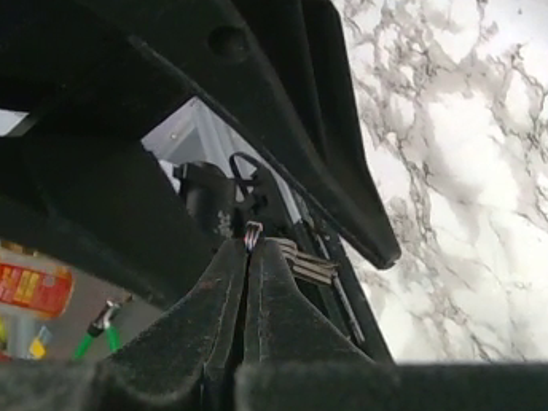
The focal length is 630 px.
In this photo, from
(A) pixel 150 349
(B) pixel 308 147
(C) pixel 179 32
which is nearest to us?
(A) pixel 150 349

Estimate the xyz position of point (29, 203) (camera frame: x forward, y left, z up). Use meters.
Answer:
(0.159, 0.062, 0.001)

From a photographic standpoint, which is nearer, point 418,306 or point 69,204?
point 69,204

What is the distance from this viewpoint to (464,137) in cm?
50.5

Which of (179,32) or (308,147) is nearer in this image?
(179,32)

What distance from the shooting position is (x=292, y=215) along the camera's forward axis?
2.067 ft

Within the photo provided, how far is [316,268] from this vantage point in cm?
57.0

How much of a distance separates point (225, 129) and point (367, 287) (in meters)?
0.31

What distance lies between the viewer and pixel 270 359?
7.7 cm

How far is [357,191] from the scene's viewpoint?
166mm

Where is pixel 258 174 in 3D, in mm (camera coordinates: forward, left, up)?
(667, 16, 34)

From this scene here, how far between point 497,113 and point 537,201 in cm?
8.4

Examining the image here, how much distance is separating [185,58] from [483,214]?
0.39 m

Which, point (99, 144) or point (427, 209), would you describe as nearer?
point (99, 144)

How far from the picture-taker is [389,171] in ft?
1.81

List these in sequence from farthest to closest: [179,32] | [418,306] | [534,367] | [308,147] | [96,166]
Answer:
1. [418,306]
2. [96,166]
3. [308,147]
4. [179,32]
5. [534,367]

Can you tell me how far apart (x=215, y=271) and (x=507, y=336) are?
36.3cm

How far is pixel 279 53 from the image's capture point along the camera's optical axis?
0.544 feet

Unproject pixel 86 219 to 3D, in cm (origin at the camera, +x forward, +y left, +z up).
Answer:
(17.1, 5.1, -0.4)

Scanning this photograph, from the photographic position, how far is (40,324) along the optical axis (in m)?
0.94

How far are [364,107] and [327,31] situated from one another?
42.3 cm

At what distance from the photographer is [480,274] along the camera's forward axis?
1.505 feet
